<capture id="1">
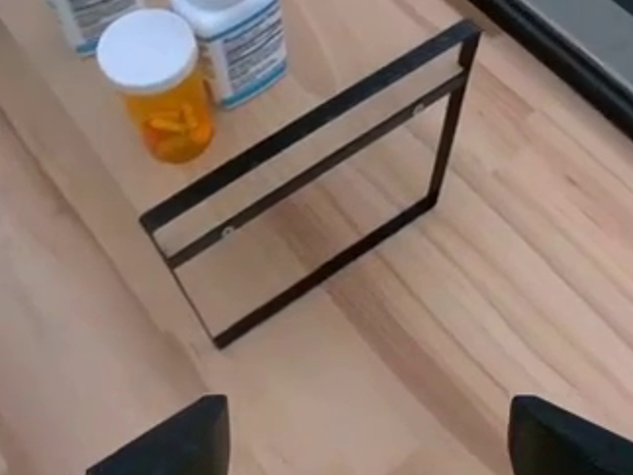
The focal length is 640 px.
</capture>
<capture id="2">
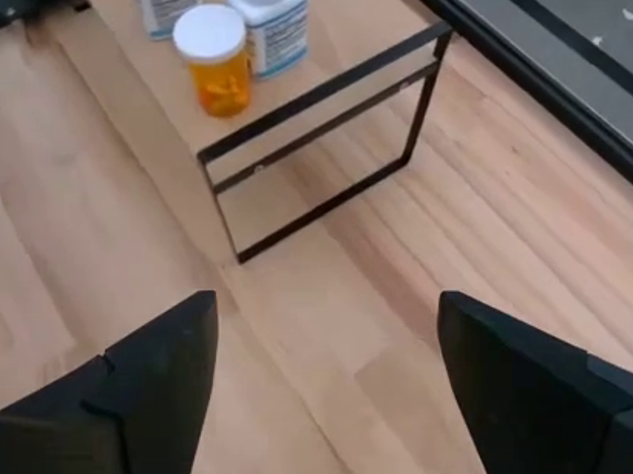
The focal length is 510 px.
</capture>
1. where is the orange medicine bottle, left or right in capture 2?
Left
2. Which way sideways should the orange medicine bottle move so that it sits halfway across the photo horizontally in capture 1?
Right
